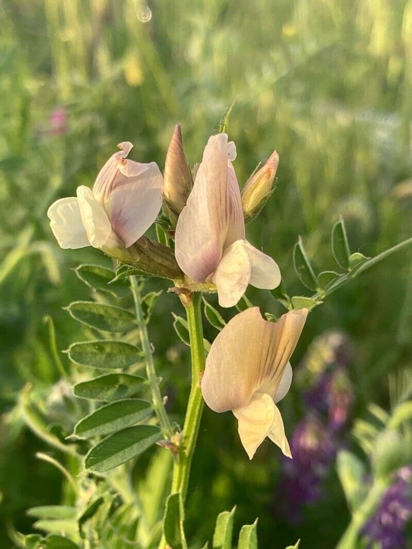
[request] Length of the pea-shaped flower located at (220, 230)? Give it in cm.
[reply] Around 2.3 cm.
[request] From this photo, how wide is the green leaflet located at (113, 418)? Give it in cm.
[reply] Around 0.4 cm.
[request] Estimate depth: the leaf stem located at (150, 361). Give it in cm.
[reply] Around 15.7 cm.
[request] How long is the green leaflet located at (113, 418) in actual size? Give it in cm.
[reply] Around 1.3 cm.
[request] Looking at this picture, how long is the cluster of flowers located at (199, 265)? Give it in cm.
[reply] Around 4.9 cm.
